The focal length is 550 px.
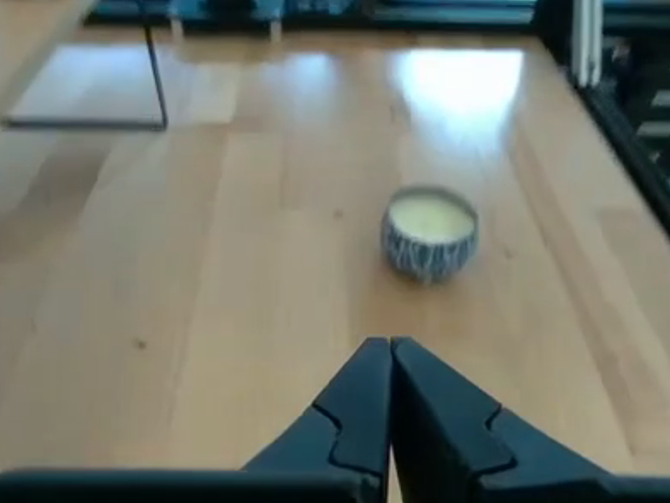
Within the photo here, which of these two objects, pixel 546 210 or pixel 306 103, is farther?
pixel 306 103

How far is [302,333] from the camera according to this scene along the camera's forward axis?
32.5cm

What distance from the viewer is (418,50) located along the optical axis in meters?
0.599

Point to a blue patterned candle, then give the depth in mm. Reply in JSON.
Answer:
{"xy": [430, 232], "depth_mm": 349}

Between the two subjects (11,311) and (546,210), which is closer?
(11,311)

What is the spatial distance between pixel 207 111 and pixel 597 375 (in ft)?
1.236

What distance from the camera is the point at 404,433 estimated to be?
0.280ft

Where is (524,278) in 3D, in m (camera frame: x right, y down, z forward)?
(0.125, 0.018, 0.364)

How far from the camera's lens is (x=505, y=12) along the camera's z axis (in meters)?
0.637

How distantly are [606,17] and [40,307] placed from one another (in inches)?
25.50

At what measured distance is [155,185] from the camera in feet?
1.377

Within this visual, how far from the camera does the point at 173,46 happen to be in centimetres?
58.3

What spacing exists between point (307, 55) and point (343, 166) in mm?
198

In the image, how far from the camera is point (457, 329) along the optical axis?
332mm

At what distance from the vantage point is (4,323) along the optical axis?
0.322 m

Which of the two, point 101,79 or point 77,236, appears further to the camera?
point 101,79

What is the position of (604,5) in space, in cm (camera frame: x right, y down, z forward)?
(31.7, -28.9, 65.2)

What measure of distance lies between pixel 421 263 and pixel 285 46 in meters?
0.355
